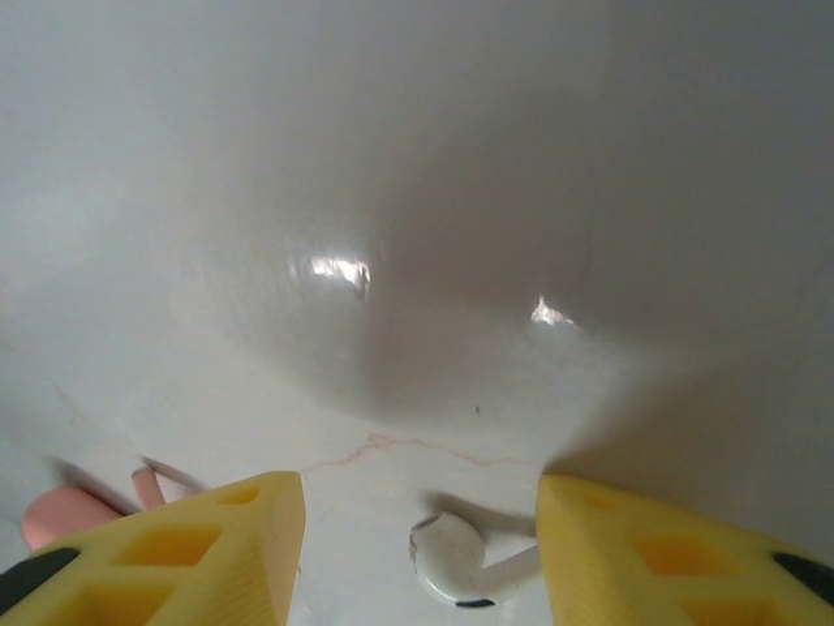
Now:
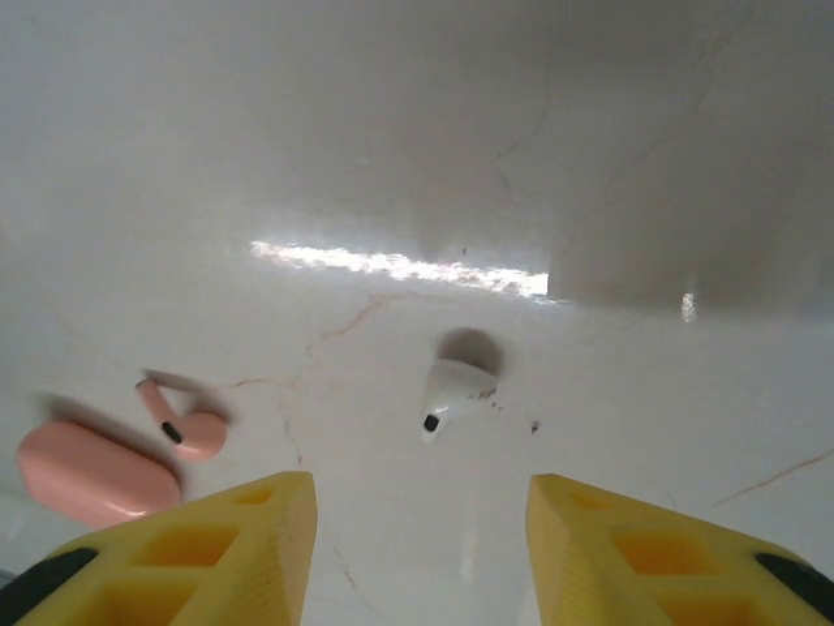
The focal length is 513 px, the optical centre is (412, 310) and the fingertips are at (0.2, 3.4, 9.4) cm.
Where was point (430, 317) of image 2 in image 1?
[435, 467]
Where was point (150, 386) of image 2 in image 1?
[147, 475]
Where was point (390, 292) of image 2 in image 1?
[392, 436]
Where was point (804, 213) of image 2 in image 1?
out of view
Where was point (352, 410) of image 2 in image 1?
[347, 539]
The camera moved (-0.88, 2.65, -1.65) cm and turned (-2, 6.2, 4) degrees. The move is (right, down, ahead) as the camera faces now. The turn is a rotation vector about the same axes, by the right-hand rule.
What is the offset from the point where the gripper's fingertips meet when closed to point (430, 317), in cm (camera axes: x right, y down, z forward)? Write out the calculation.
Match in image 1: (435, 467)
Lens distortion: small
With the camera's turn undone = (435, 467) rotated by (2, -6.2, -4) degrees = (390, 448)
Shift in y = 448 − 317 = 131 px
Pixels from centre = 448 − 310 = 138 px
Depth = (focal length × move down − pixels from centre × move ahead) / shift = (513 × 2.65 − 138 × (-1.65)) / 131 = (1359.45 − (-227.7)) / 131 = 1587.15 / 131 = 12.1 cm
Right of the camera = (x − centre x) × depth / focal length = (430 − 412) × 12.1 / 513 = 0.4 cm
Down from the camera = (y − centre y) × depth / focal length = (317 − 310) × 12.1 / 513 = 0.2 cm
From the fingertips = (right, down, depth) − fingertips = (0.4, 0.2, 12.1) − (0.2, 3.4, 9.4) = (0.2, -3.2, 2.7) cm
Is that point where the fingertips would close? no
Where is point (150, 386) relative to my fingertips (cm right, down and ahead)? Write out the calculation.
Match in image 1: (147, 475)
Lens distortion: small
With the camera's turn undone = (147, 475) rotated by (2, -6.2, -4) degrees = (88, 486)
Shift in y = 486 − 386 = 100 px
Pixels from centre = 486 − 310 = 176 px
Depth = (focal length × move down − pixels from centre × move ahead) / shift = (513 × 2.65 − 176 × (-1.65)) / 100 = (1359.45 − (-290.4)) / 100 = 1649.85 / 100 = 16.5 cm
Right of the camera = (x − centre x) × depth / focal length = (150 − 412) × 16.5 / 513 = -8.4 cm
Down from the camera = (y − centre y) × depth / focal length = (386 − 310) × 16.5 / 513 = 2.4 cm
From the fingertips = (right, down, depth) − fingertips = (-8.4, 2.4, 16.5) − (0.2, 3.4, 9.4) = (-8.6, -1.0, 7.1) cm
Is that point where the fingertips would close? no
